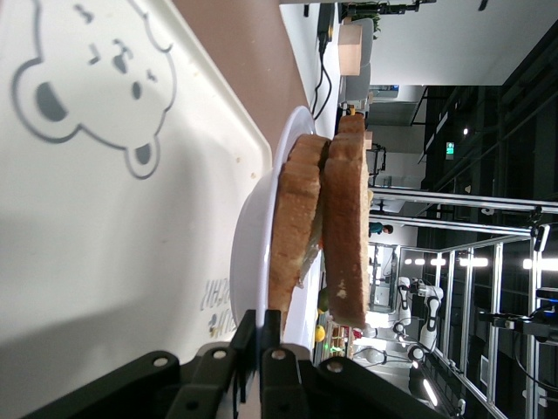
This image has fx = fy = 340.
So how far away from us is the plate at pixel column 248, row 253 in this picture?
16.8 cm
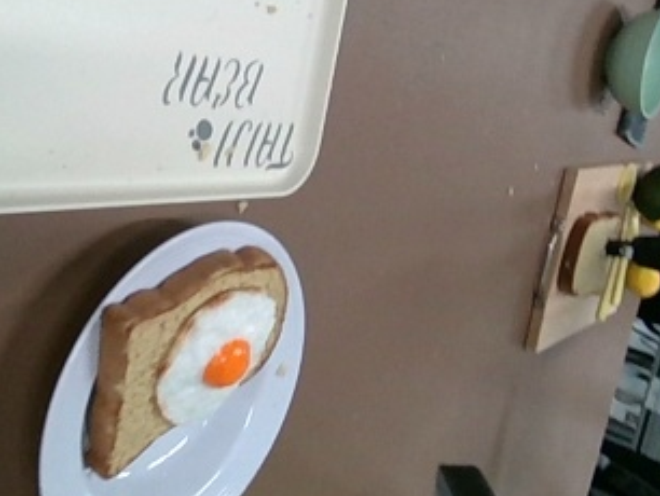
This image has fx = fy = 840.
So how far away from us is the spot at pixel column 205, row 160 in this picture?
49.7 cm
